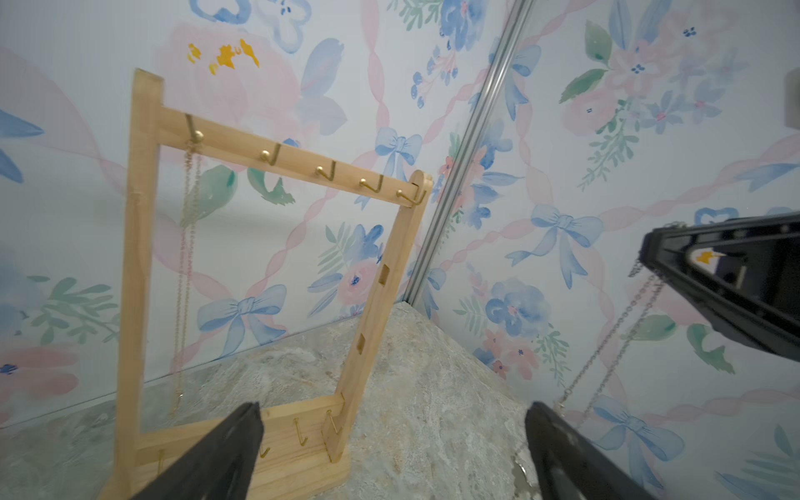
The hook located at (362,183): does the gripper go up or down in its camera picture to point straight at it? Tell me briefly.
Up.

left/right distance from the fingertips to the hook located at (362,183)
Tell me briefly.
Best guess: 1.1 inches to the left.

From the fingertips, how far forward (along the gripper axis) is the hook located at (362,183)? Tell me briefly.
Roughly 7.1 inches.

